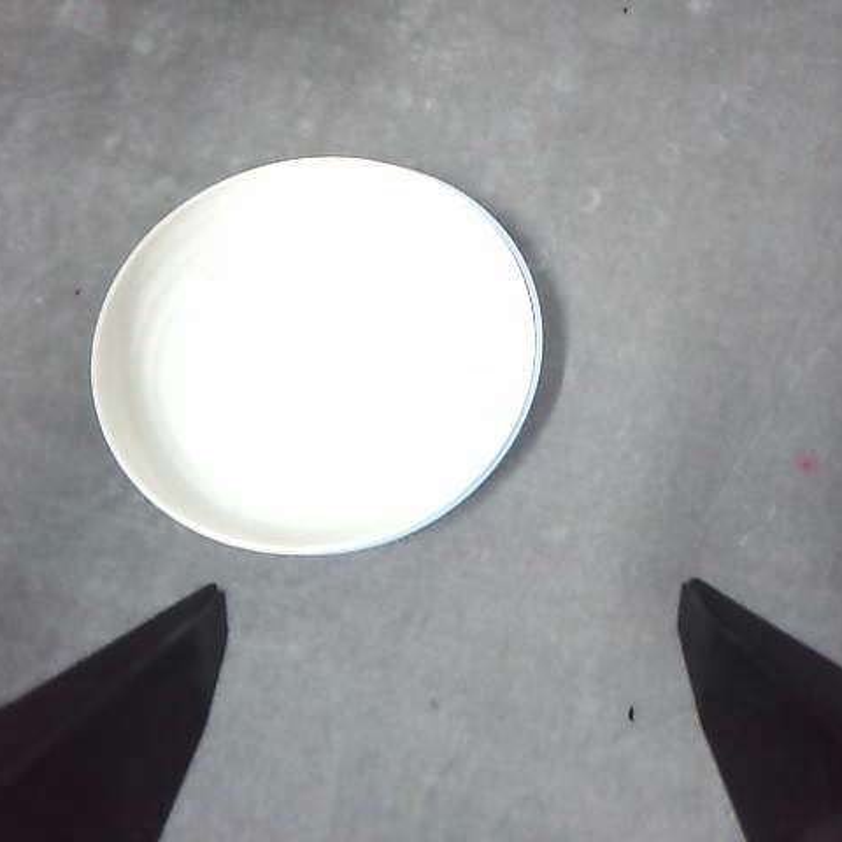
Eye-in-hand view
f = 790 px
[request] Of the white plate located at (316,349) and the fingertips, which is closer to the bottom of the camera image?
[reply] the fingertips
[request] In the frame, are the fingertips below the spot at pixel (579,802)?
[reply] no
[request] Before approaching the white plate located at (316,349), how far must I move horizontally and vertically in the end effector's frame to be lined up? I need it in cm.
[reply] left: 6.8 cm, then down: 3.8 cm
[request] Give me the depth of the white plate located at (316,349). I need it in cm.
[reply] about 39.2 cm
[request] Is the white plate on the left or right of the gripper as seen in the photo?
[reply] left
